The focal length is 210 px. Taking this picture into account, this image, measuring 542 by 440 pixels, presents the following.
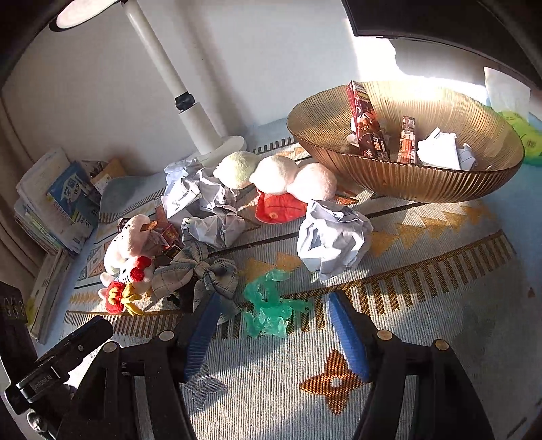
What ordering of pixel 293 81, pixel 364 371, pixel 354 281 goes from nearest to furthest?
1. pixel 364 371
2. pixel 354 281
3. pixel 293 81

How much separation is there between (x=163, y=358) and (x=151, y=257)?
6.85 inches

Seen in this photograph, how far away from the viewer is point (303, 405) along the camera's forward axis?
3.87 inches

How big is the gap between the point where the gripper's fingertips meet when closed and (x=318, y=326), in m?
0.036

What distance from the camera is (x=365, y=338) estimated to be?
0.243 feet

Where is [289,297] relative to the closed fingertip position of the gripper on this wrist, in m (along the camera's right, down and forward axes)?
(0.011, 0.007, 0.022)

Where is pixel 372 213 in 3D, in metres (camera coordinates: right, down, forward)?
(0.090, -0.024, 0.173)

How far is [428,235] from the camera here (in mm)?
138

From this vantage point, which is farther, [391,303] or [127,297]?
[127,297]

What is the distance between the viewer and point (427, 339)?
94 mm

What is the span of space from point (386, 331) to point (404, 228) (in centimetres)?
10.9

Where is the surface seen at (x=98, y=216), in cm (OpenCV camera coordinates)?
(-55.5, -7.4, 48.7)

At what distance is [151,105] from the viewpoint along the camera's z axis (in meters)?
0.337

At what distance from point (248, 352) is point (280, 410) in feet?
0.161

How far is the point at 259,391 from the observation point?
0.112 metres

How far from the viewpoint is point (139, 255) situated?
0.195 meters

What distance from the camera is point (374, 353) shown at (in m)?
0.067

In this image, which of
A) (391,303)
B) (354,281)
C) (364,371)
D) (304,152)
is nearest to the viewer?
(364,371)

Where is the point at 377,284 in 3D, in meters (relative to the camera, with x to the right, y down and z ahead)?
(0.074, 0.032, 0.133)

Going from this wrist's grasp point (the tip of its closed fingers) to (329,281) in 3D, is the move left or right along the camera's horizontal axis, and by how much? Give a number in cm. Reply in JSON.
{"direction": "right", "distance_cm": 4.0}

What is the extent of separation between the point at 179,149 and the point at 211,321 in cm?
46.5

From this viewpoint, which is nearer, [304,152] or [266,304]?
[266,304]

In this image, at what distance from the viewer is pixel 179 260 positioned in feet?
0.562

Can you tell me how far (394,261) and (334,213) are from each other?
6.6cm

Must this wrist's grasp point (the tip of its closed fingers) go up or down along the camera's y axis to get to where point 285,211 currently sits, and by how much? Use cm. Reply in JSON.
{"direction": "up", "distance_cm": 6.3}

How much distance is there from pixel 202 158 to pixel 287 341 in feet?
1.142

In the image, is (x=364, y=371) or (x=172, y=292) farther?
(x=172, y=292)
